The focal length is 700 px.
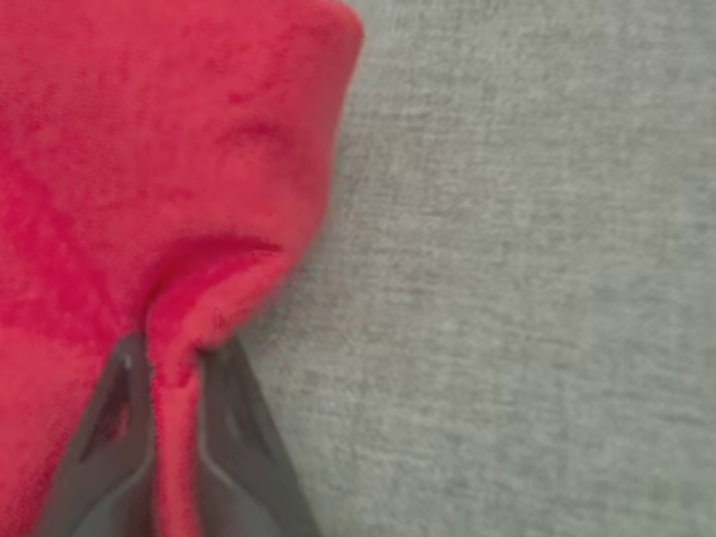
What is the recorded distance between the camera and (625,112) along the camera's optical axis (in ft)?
0.391

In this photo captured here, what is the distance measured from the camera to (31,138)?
0.092 m

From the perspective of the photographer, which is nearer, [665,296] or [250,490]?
[250,490]

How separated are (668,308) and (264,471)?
0.190ft

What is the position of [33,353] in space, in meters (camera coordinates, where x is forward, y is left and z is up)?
(0.091, 0.045, -0.012)

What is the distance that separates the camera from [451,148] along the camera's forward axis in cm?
11.6

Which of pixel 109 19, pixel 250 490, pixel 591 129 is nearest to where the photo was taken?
pixel 250 490

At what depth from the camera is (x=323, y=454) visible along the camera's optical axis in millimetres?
92

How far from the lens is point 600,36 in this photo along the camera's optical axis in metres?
0.128

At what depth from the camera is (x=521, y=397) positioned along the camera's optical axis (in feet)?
0.316

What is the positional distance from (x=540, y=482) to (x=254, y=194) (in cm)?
5.0

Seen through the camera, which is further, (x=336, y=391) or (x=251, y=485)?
(x=336, y=391)

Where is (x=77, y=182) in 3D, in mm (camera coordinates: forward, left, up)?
(92, 39, 12)

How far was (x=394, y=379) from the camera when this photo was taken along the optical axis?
0.320 ft

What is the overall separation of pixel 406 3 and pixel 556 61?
0.029 m

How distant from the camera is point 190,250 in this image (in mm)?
93

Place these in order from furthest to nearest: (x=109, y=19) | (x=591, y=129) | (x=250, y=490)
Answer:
(x=591, y=129), (x=109, y=19), (x=250, y=490)

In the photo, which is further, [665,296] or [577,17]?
[577,17]

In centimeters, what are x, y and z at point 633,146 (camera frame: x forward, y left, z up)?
(11.5, -3.8, 1.8)

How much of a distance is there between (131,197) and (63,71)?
0.020 m

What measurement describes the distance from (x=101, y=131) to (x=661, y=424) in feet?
0.259

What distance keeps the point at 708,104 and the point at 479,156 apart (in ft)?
0.108

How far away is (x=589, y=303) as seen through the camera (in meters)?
0.103
